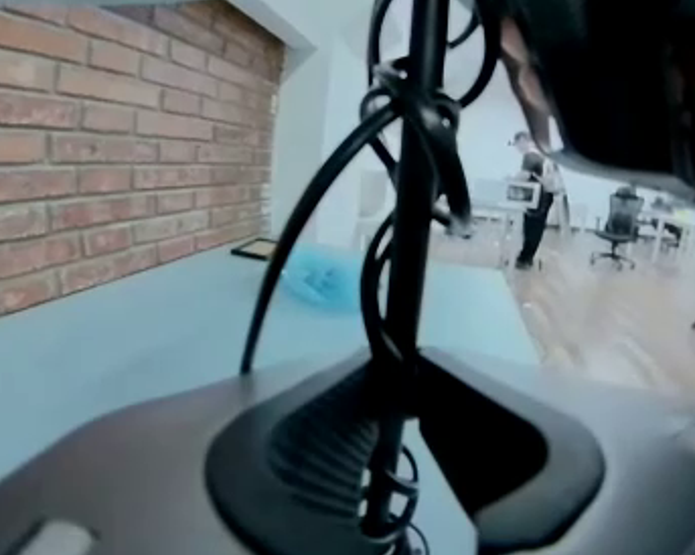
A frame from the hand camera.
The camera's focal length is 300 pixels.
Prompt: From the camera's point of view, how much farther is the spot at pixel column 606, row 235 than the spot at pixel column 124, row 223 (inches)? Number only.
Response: 113.4

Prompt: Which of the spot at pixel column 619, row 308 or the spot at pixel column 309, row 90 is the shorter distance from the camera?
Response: spot at pixel column 309, row 90

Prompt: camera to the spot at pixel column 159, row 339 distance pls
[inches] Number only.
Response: 17.5

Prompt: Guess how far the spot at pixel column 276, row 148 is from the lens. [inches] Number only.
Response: 39.3

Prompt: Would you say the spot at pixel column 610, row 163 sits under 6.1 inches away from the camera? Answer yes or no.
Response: Yes.

